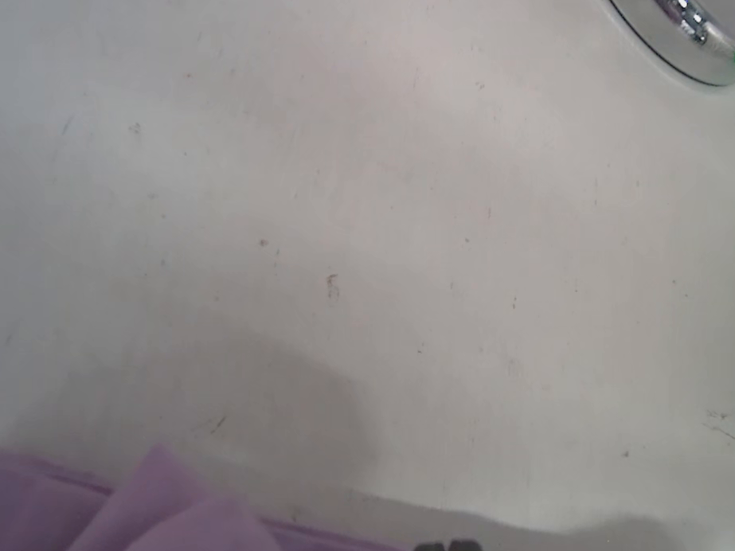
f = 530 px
For my depth test, please say which of pixel (x=323, y=98) and pixel (x=709, y=30) is the farther object. Answer in a sentence.
It's pixel (x=709, y=30).
Need the closer of pixel (x=641, y=198) and pixel (x=607, y=464) to the camera. Answer in a sentence.
Pixel (x=607, y=464) sits closer.
Depth to pixel (x=443, y=385), please. Tell me briefly.
0.138m or so.
Give me the range from the camera to pixel (x=121, y=391). Tell me briefly.
0.106m from the camera.
I'm checking: pixel (x=389, y=357) further than 0.28m from the camera?
Nope
